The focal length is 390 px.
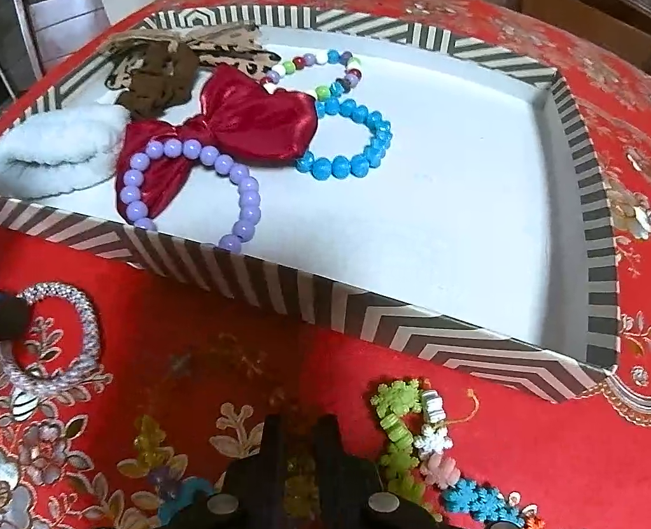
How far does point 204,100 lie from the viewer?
0.194 meters

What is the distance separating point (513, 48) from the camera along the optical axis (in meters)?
0.323

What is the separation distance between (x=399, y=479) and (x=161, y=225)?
0.147 meters

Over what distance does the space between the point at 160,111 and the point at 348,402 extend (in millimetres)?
206

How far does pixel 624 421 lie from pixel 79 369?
0.234 metres

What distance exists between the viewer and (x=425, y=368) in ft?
0.451

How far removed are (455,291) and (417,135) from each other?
0.102 meters

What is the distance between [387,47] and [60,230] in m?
0.244

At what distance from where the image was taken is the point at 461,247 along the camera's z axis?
167 millimetres

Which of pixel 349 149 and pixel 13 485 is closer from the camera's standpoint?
pixel 13 485

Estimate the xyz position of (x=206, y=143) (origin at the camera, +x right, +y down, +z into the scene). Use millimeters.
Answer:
(-57, -61, 182)

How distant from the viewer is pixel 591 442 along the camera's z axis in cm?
12.1

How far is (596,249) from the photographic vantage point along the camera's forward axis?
0.138 m

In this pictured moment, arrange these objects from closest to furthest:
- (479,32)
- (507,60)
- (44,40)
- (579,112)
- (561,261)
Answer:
(561,261), (579,112), (507,60), (479,32), (44,40)

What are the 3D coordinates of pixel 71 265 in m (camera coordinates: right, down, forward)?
(-0.122, -0.004, 0.162)

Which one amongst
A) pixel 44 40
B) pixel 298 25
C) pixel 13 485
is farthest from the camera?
pixel 44 40

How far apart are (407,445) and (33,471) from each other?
14.5 cm

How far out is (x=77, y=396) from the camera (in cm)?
12.7

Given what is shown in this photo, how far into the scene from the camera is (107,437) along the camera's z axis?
119 millimetres

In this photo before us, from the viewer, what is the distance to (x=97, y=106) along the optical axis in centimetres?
18.8

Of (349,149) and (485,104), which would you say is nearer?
(349,149)

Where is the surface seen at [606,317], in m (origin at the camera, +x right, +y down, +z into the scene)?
(0.101, 0.014, 0.114)

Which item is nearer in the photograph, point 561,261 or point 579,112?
point 561,261
